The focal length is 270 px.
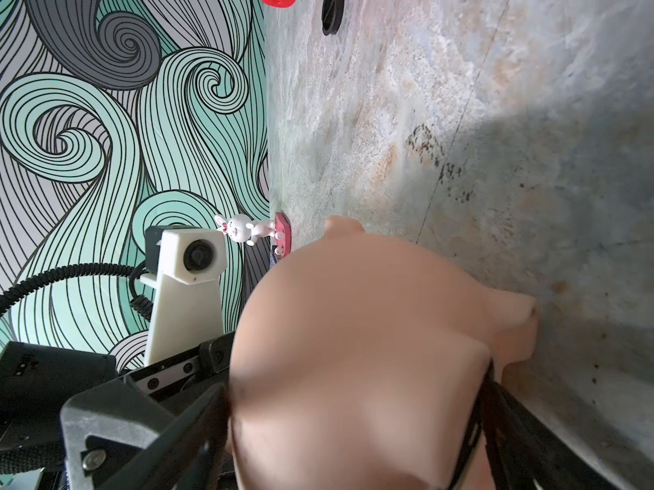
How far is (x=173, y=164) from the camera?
0.583 m

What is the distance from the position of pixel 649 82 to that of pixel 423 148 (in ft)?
0.284

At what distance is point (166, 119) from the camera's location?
0.565m

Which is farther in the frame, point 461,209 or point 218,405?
point 461,209

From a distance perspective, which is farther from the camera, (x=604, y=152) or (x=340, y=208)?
(x=340, y=208)

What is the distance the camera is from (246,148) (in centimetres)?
62.2

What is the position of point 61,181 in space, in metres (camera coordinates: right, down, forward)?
(-0.467, -0.104, 0.527)

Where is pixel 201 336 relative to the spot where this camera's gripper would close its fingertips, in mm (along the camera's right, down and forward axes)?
(-95, 10, 105)

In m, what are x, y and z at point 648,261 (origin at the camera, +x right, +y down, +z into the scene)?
(0.088, 0.004, 0.068)

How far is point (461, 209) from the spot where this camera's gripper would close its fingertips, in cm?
9.0

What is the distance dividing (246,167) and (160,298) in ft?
1.608

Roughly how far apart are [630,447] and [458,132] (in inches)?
4.68

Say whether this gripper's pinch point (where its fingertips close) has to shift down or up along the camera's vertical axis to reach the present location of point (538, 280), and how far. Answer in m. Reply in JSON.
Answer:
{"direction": "up", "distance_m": 0.038}

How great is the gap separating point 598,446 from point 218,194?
648 millimetres

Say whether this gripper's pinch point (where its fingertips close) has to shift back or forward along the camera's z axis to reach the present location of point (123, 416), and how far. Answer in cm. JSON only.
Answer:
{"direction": "forward", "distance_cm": 2.5}

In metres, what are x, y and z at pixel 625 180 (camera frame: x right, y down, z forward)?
(0.086, -0.017, 0.072)

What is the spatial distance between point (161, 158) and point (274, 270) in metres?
0.587

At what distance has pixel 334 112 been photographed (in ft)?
0.822

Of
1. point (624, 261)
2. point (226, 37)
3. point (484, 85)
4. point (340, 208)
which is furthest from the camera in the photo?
point (226, 37)

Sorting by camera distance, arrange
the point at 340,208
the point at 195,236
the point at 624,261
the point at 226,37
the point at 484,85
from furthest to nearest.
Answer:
the point at 226,37, the point at 340,208, the point at 195,236, the point at 484,85, the point at 624,261

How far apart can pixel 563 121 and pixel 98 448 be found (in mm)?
221

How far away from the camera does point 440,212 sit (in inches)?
5.35

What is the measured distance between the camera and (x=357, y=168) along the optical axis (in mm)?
213

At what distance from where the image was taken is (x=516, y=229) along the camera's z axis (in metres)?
0.101

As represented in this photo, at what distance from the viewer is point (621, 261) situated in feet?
0.241

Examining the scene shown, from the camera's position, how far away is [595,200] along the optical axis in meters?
0.078
